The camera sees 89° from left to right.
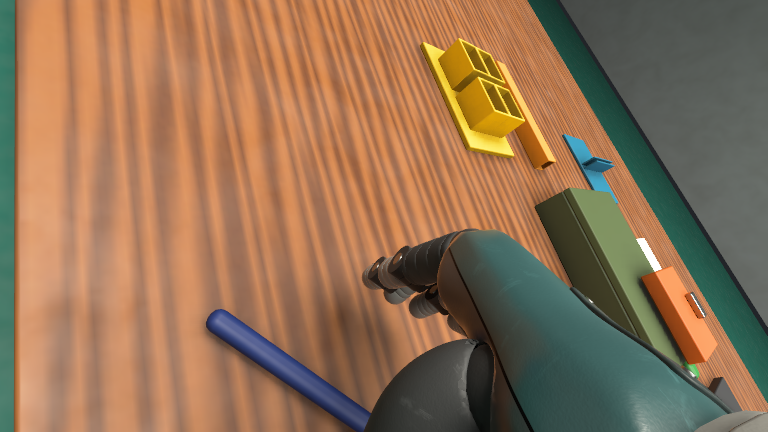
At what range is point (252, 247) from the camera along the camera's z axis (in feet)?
0.74

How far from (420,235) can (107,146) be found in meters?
0.22

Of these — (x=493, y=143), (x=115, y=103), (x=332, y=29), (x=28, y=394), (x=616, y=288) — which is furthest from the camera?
(x=493, y=143)

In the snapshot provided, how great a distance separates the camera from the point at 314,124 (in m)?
0.31

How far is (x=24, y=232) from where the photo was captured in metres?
0.16

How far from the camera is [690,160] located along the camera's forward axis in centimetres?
600.0

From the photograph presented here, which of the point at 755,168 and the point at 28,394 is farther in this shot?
the point at 755,168

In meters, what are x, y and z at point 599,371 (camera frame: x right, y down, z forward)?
(0.039, 0.028, 0.071)

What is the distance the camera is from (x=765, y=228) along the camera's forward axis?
5398mm

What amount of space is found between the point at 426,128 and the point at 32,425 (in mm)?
364

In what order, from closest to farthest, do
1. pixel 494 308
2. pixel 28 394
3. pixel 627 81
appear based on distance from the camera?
pixel 494 308
pixel 28 394
pixel 627 81

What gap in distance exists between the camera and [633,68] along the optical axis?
6554mm

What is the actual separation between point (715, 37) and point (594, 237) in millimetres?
7569

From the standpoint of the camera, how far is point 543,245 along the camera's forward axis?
0.46 metres

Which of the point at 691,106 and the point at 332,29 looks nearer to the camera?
the point at 332,29

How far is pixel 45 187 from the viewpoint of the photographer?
176 millimetres

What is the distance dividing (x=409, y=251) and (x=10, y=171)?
40.92 inches

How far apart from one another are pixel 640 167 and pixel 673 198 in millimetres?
939

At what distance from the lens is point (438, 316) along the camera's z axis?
296 millimetres

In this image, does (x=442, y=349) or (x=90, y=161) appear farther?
(x=90, y=161)

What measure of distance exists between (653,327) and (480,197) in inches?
9.17

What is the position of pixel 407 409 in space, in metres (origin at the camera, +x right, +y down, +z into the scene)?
(0.006, 0.047, 0.096)

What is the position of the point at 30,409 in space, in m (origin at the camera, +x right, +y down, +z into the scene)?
(-0.128, 0.070, 0.142)
